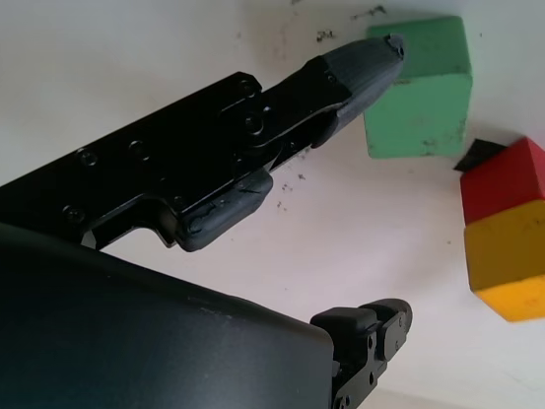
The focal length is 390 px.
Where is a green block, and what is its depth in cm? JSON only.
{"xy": [418, 117], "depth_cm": 18.4}
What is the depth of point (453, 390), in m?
0.69
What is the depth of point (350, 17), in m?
0.20
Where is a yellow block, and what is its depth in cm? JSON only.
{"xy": [525, 266], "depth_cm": 19.8}
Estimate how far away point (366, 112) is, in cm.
18.6
